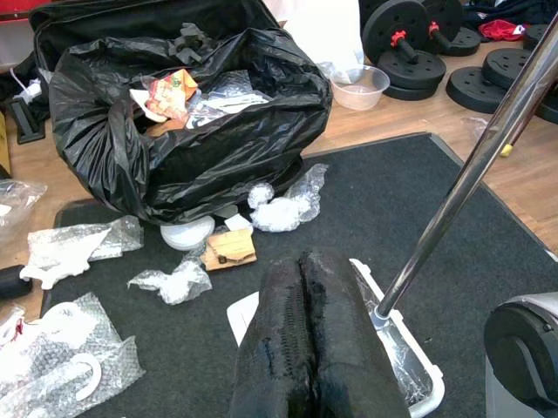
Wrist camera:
The surface at [146, 349] is less than 30 cm from camera, true?
No.

Where along the depth axis is the surface at [536, 192], counting from the camera? A rough figure will do.
Approx. 80 cm.

Determine the distance from the surface at [75, 359] to the surface at [146, 349]. A rough figure will do.
Approx. 10 cm.

Find the depth of the surface at [377, 192]. A rough figure will do.
Approx. 77 cm.

